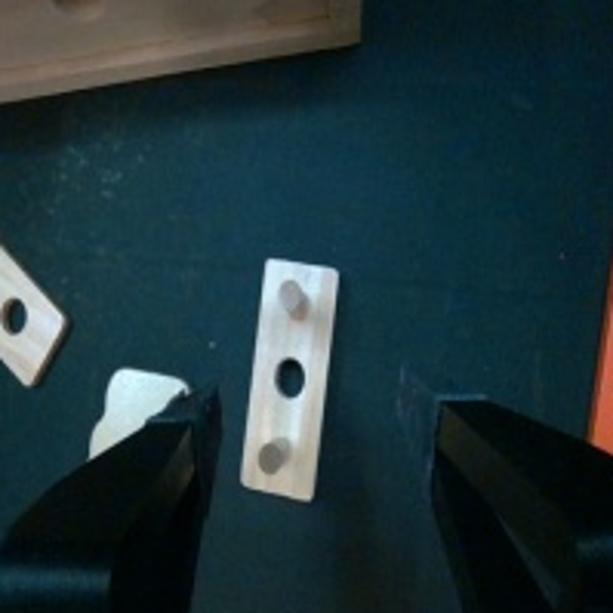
<question>what's the real distance the point at column 275, row 235 to the point at column 392, row 475
1: 13.9 cm
2: 8.6 cm
3: 36.4 cm
4: 22.5 cm</question>
<answer>2</answer>
<question>How far from the camera would you say the point at column 365, row 294 is?
1: 19.5 cm
2: 28.7 cm
3: 62.5 cm
4: 42.3 cm</question>
<answer>1</answer>
<question>Is distance camera to the point at column 392, row 475 smaller than 38 cm?
1: No
2: Yes</question>
<answer>2</answer>
<question>What's the z-distance of the point at column 93, row 251 from the camera?
1: 37.1 cm
2: 21.1 cm
3: 12.0 cm
4: 6.8 cm</question>
<answer>2</answer>
<question>What's the range from the camera to the point at column 318, row 355?
1: 19.0 cm
2: 2.5 cm
3: 4.9 cm
4: 9.6 cm</question>
<answer>1</answer>
<question>camera to the point at column 386, row 272 distance pls
1: 19.4 cm
2: 7.1 cm
3: 11.7 cm</question>
<answer>1</answer>
